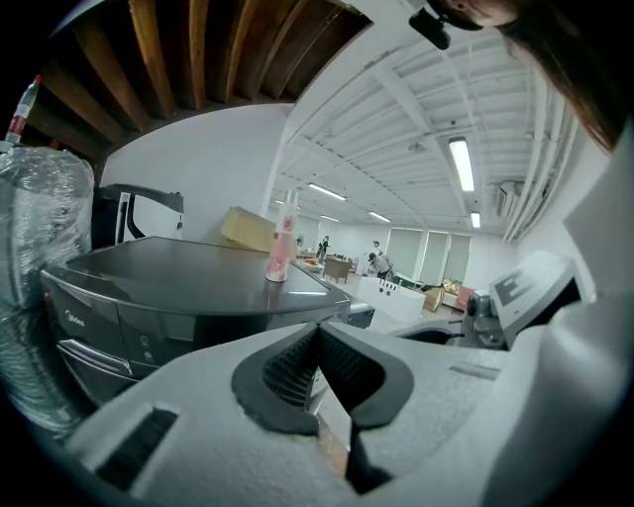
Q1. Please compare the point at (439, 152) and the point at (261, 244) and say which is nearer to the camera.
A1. Of the point at (261, 244) and the point at (439, 152), the one nearer the lens is the point at (261, 244).

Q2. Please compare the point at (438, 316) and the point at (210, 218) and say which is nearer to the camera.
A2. Of the point at (210, 218) and the point at (438, 316), the one nearer the lens is the point at (210, 218).

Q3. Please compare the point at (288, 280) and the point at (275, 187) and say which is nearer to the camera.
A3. Of the point at (275, 187) and the point at (288, 280), the one nearer the lens is the point at (288, 280).

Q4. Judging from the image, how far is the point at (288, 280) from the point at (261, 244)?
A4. The actual distance between the point at (288, 280) and the point at (261, 244) is close to 0.66m.

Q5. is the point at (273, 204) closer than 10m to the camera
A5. yes

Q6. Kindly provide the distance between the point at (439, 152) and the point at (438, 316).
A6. Between the point at (439, 152) and the point at (438, 316), the distance is 3.83m.

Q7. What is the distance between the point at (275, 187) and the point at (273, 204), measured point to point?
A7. From the point at (275, 187) to the point at (273, 204) it is 0.97m.

